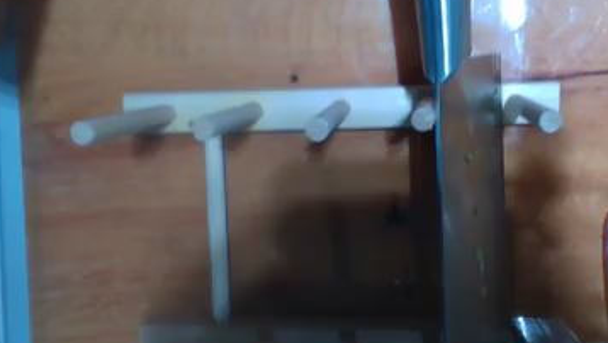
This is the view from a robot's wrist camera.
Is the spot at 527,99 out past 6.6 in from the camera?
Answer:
Yes.
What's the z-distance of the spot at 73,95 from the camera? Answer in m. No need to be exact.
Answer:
The z-distance from the camera to the spot at 73,95 is 0.41 m.
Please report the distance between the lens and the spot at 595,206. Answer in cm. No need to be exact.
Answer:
The spot at 595,206 lies at roughly 37 cm from the camera.
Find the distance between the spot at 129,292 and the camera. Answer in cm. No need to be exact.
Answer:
The depth of the spot at 129,292 is 42 cm.
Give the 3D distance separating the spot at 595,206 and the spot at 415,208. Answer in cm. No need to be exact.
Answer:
The distance from the spot at 595,206 to the spot at 415,208 is 9 cm.
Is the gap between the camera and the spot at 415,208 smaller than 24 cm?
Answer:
No.
